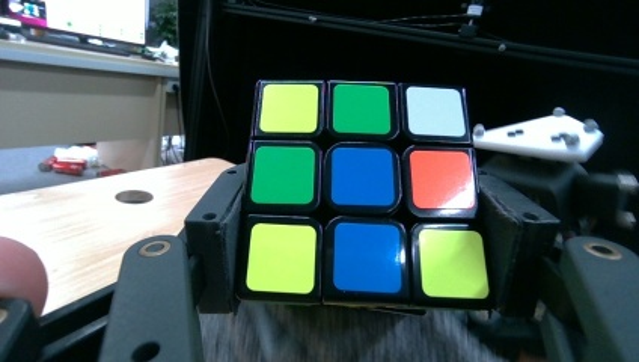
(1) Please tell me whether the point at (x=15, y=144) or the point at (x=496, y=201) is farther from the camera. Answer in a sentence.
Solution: In this photo, of the point at (x=15, y=144) and the point at (x=496, y=201), the more distant one is the point at (x=15, y=144).
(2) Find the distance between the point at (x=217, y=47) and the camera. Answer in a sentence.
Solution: The camera sees the point at (x=217, y=47) at a depth of 1.44 metres.
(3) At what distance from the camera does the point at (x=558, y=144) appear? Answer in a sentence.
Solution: The point at (x=558, y=144) is at a depth of 0.17 metres.
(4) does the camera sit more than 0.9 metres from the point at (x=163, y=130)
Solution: yes
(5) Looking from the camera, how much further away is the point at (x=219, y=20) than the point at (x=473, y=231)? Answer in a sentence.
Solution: The offset in depth of the point at (x=219, y=20) relative to the point at (x=473, y=231) is 1.33 metres.
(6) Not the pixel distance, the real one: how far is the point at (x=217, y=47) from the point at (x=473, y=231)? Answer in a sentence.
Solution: Going straight from the point at (x=217, y=47) to the point at (x=473, y=231) covers 1.56 metres.
